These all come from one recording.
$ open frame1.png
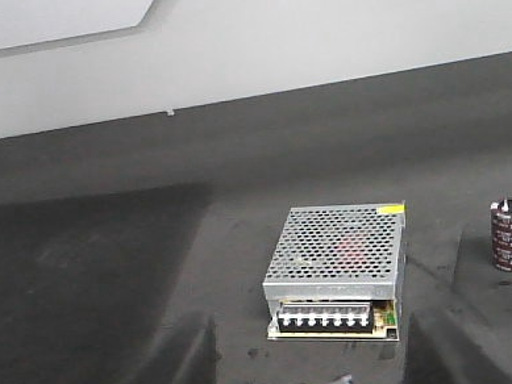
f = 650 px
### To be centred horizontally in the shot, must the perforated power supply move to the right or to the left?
left

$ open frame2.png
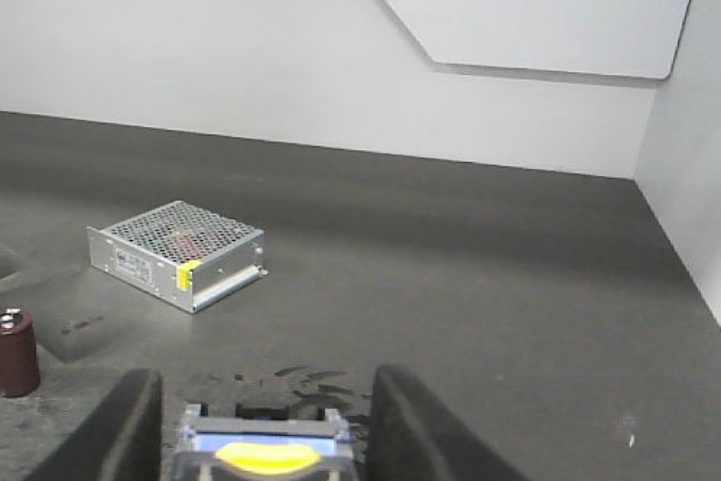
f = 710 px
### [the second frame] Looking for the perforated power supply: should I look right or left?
left

